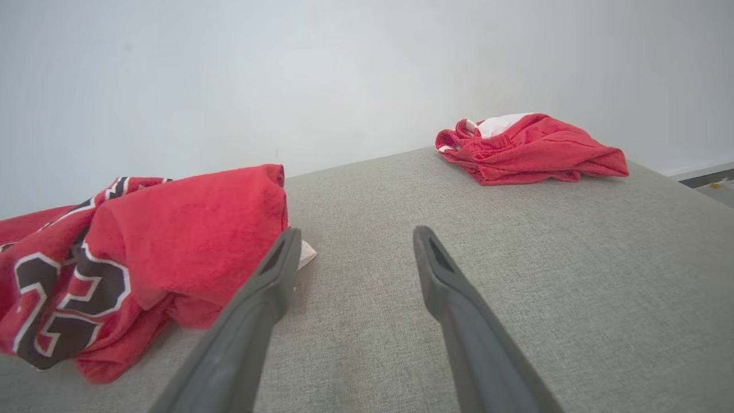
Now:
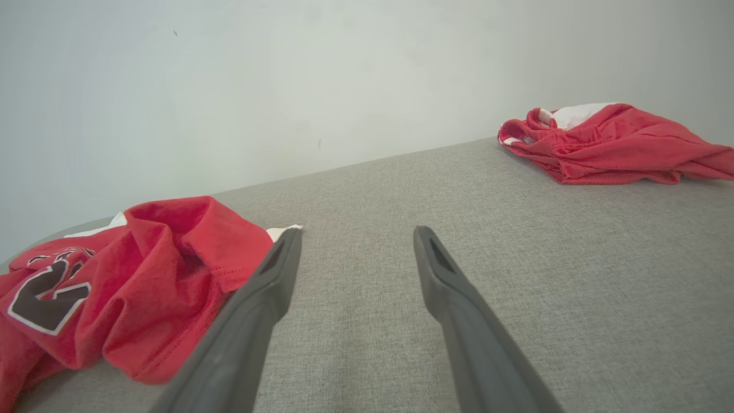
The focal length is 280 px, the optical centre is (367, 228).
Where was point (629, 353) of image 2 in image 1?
[516, 320]
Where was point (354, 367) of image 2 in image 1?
[288, 351]
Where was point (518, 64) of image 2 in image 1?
[457, 79]
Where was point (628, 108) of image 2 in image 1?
[544, 117]
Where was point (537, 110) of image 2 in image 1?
[464, 121]
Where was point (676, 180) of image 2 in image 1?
[577, 178]
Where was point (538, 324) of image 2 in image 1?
hidden
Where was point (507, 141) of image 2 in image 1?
[441, 149]
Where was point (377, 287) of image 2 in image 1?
[315, 281]
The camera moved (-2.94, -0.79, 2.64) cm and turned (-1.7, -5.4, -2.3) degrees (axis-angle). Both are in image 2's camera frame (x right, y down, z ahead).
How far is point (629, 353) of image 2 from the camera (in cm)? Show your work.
Match in image 1: (516, 320)
Lens distortion: too large to triangulate
Depth by eye ≈ 13.8 cm
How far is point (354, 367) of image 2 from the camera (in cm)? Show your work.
Match in image 1: (288, 351)
Lens distortion: small
With the camera's turn undone = (288, 351) rotated by (1.7, 5.4, 2.3) degrees = (312, 336)
Disparity in x = 312 - 354 = -42 px
Pixels from centre = 312 - 367 = -55 px
Depth = (focal length · move right - pixels from centre · move ahead) / disparity = (280 · (-2.94) - (-55) · 2.64) / (-42) = (-823.2 - (-145.2)) / (-42) = -678 / (-42) = 16.1 cm
